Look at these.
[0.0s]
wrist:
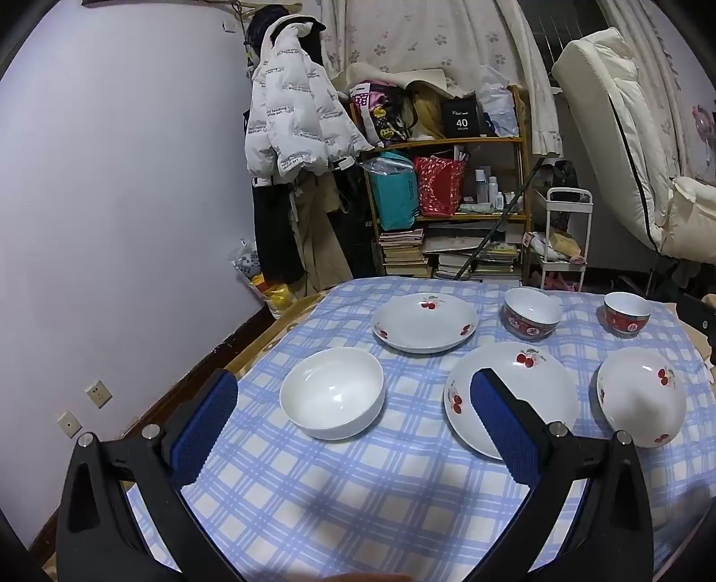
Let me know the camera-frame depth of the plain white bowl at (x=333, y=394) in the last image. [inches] Roughly 15.1 inches.
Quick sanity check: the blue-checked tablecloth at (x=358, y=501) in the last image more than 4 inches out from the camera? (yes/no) Yes.
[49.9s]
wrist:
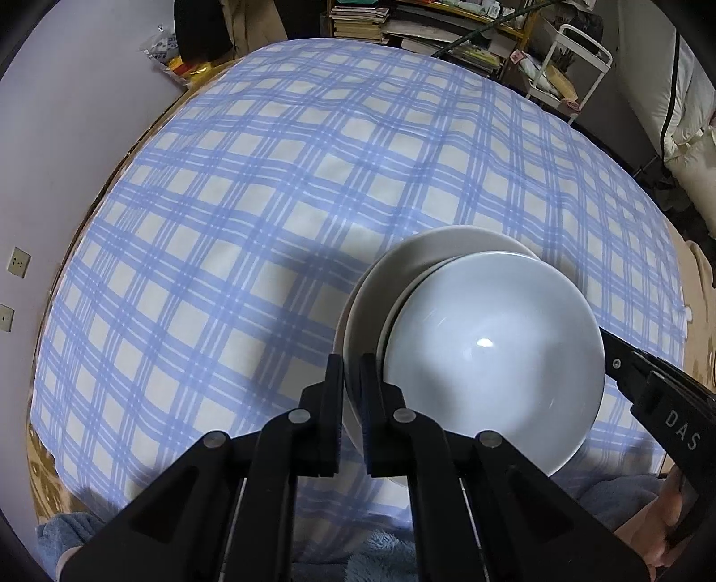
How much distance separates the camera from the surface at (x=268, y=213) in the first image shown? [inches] Roughly 42.7 inches.
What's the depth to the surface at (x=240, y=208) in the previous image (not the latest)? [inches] Roughly 48.2 inches.
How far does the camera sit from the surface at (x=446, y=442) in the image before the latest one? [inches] Roughly 11.2 inches.
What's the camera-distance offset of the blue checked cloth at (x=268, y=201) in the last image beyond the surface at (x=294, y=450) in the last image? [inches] Roughly 6.0 inches.
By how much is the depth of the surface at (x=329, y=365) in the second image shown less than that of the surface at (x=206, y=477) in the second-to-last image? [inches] 6.4 inches.
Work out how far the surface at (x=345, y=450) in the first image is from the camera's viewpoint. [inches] Roughly 12.0 inches.
